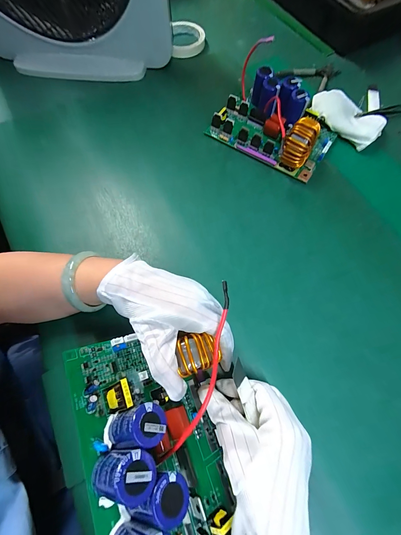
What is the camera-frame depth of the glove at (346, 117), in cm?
44.3
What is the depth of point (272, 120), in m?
0.38
